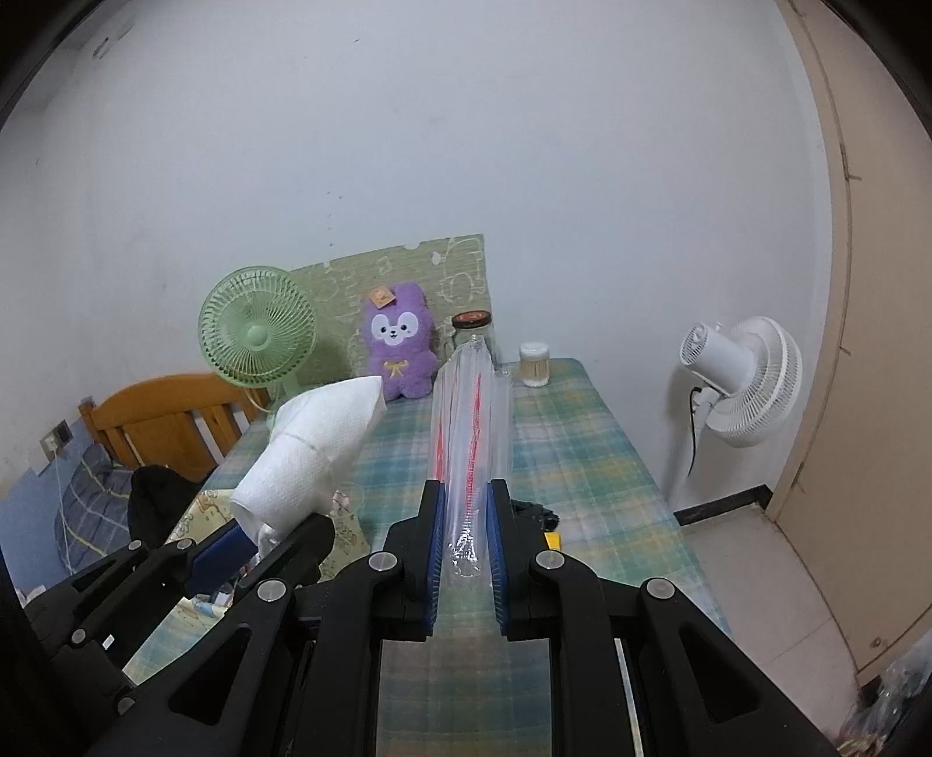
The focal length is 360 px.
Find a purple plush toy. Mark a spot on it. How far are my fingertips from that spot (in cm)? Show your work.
Where the fingertips would meet: pixel (466, 500), depth ≈ 12.9 cm
Purple plush toy: pixel (396, 332), depth ≈ 65.0 cm
Ahead = object depth - fingertip depth = 65.0 - 12.9 = 52.1 cm
Right of the fingertips ≈ -12.5 cm
Down from the fingertips ≈ -16.4 cm
Total distance = √(ahead² + right² + down²) = √(52.1² + (-12.5)² + (-16.4)²) = 56.0 cm
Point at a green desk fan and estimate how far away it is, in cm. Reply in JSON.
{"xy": [257, 316], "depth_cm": 50.5}
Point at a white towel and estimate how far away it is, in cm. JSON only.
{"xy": [321, 430], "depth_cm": 13.2}
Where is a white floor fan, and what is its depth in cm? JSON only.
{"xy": [749, 371], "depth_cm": 55.2}
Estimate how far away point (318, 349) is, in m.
0.751
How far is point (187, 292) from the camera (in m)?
0.657
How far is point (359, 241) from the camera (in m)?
0.642
